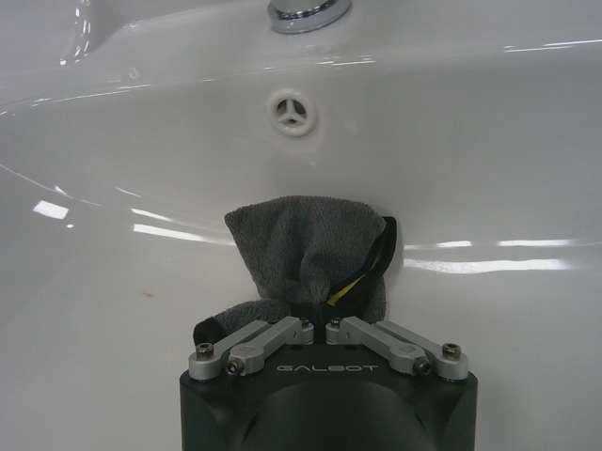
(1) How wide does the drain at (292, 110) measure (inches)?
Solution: About 1.1 in.
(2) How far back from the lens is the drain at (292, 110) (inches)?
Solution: About 8.3 in.
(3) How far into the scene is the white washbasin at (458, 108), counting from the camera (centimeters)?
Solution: About 18.2 cm.
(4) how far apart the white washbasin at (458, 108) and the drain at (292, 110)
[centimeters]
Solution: About 8.9 cm.
